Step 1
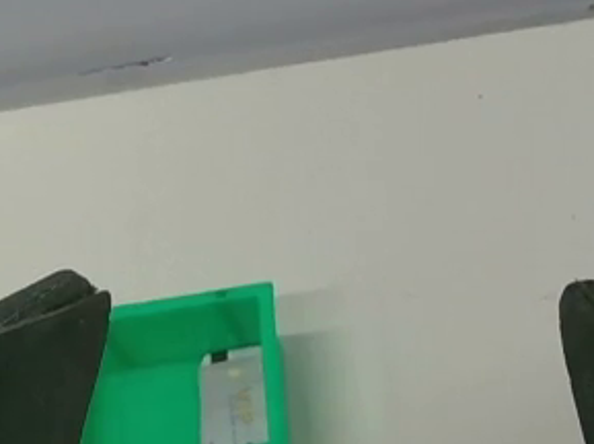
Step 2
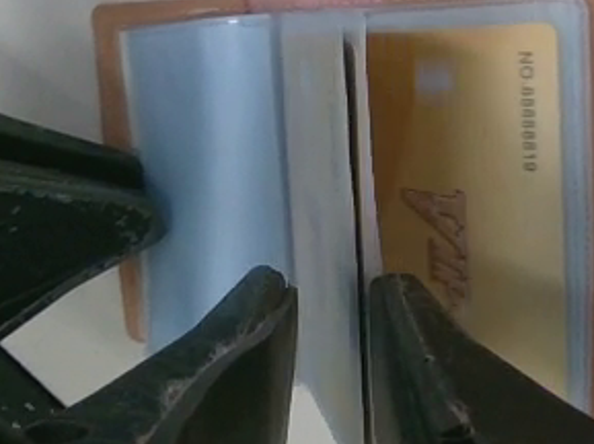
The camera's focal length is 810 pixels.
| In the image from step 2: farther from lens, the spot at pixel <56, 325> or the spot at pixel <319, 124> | The spot at pixel <56, 325>. |
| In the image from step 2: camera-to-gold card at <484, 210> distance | 17 cm. |
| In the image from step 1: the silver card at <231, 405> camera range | 58 cm. |
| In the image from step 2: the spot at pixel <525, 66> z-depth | 16 cm. |
